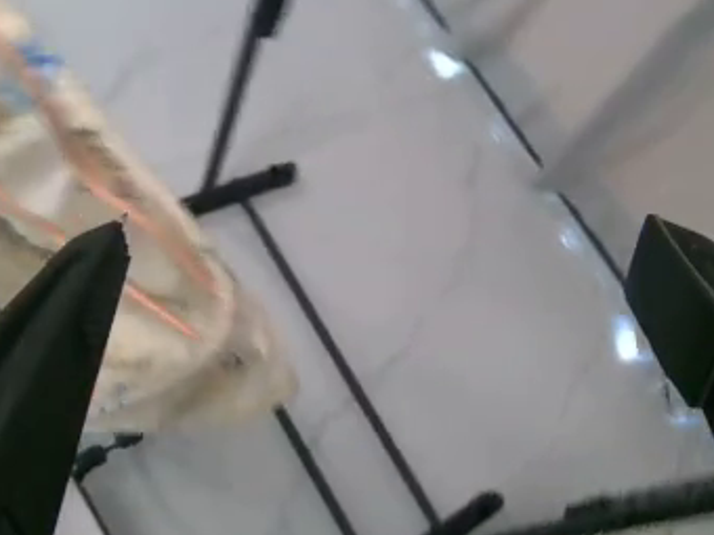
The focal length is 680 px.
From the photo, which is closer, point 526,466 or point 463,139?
point 526,466

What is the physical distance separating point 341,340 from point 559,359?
0.471m

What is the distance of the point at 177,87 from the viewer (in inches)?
53.63

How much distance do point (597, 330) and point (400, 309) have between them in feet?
1.500

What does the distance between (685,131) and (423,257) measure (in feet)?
1.833

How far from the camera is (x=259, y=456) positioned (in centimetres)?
110.8

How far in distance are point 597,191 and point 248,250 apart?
78.5 cm

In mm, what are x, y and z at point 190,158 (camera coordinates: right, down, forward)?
(-323, -210, 1299)

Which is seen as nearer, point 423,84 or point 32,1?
point 32,1

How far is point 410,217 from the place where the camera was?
4.690 feet

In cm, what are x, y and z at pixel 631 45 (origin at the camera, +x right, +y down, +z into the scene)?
(53.7, -43.7, 134.5)

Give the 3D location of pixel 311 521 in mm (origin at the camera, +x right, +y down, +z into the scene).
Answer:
(-73, 408, 1092)

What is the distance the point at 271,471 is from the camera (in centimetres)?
110.5

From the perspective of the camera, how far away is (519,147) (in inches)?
63.99

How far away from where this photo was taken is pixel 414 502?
1168 mm

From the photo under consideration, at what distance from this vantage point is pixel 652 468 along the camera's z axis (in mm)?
1367

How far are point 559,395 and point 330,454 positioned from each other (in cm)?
49.9

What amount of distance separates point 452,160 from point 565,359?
1.632 feet

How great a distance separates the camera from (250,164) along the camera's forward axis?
1348 millimetres

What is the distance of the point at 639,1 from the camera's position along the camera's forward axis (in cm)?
129.8
